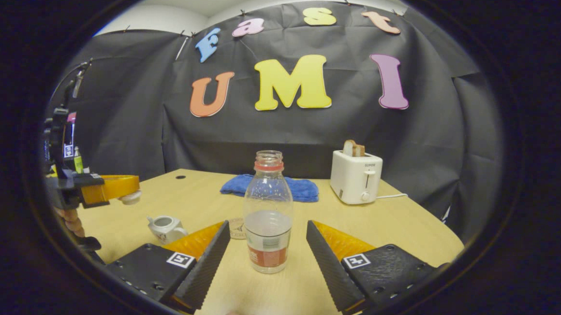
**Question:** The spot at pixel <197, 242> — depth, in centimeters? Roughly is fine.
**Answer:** It's roughly 9 cm from the lens.

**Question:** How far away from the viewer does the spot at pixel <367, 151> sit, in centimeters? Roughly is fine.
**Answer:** 59 cm.

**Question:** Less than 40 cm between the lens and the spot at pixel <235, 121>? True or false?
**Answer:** false

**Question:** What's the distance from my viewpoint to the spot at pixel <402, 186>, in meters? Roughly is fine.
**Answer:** The camera is 0.53 m from the spot at pixel <402, 186>.

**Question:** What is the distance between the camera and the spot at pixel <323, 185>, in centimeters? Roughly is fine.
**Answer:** About 63 cm from the camera.

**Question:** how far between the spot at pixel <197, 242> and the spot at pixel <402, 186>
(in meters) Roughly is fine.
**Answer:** My estimate is 0.76 m.

